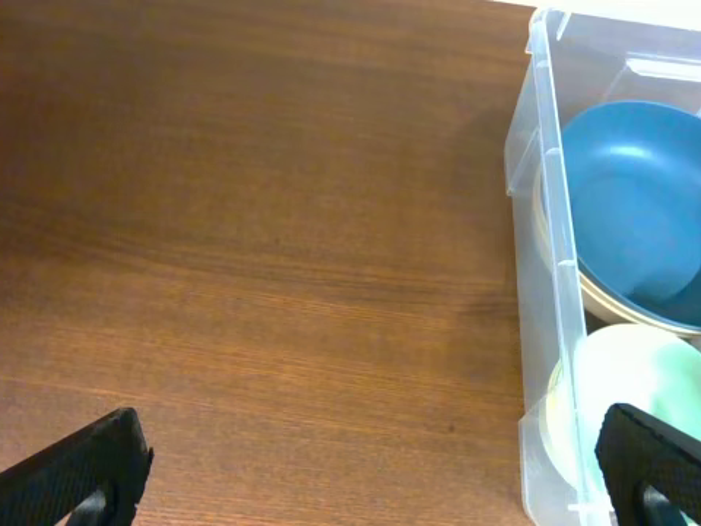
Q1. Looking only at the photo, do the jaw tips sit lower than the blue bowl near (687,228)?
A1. Yes.

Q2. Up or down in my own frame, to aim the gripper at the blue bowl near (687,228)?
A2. Move down.

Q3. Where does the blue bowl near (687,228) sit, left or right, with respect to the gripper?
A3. For the blue bowl near (687,228), it's right.

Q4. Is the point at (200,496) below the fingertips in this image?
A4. Yes.

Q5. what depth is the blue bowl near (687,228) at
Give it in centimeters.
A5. Looks like 41.5cm.

